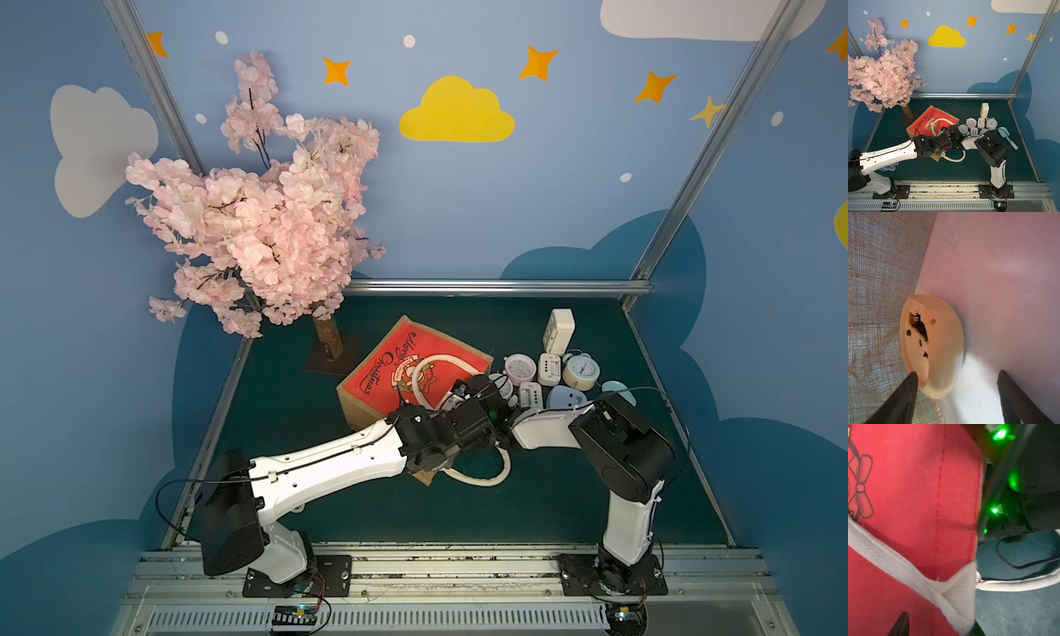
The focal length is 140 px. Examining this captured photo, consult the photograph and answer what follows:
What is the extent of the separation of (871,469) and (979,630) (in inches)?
4.55

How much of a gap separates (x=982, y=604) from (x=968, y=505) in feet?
0.667

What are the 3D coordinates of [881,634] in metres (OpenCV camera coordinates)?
(-0.056, 0.075, 0.100)

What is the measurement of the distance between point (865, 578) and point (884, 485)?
0.226 feet

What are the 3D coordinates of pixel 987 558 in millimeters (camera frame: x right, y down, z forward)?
(54, 44, 243)

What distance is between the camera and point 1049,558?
0.233m

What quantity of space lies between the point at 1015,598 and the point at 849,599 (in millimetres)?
228

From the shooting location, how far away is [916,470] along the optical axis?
0.090 m

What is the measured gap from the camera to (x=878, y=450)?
0.307 ft

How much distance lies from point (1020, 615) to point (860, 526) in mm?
252

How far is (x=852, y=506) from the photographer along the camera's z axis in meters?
0.096

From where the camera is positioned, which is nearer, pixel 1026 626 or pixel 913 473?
pixel 913 473

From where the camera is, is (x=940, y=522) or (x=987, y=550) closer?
(x=940, y=522)

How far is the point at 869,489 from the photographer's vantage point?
0.094 meters

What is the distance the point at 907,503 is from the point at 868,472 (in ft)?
0.126

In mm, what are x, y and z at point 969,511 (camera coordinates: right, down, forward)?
(9, -10, 85)

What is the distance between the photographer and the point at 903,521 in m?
0.093

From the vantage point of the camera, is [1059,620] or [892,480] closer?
[892,480]

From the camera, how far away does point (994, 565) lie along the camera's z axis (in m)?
0.241

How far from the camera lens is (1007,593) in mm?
236

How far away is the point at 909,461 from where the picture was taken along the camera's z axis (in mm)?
92
